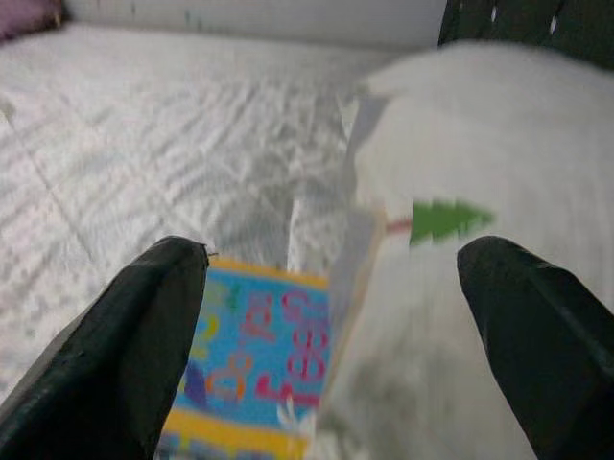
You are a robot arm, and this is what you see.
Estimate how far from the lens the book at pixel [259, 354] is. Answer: ~0.290 meters.
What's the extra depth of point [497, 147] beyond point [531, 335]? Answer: ~0.178 meters.
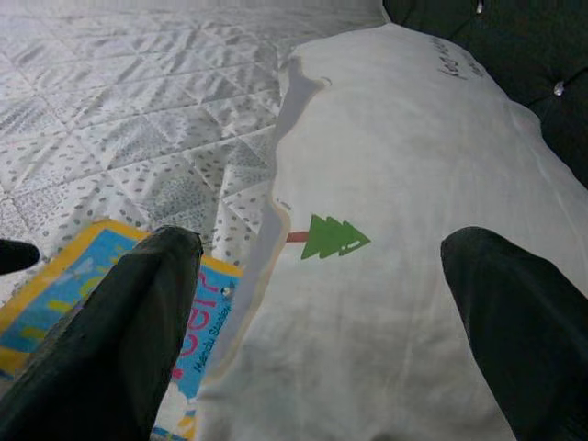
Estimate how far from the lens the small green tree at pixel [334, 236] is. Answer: ~0.266 meters.
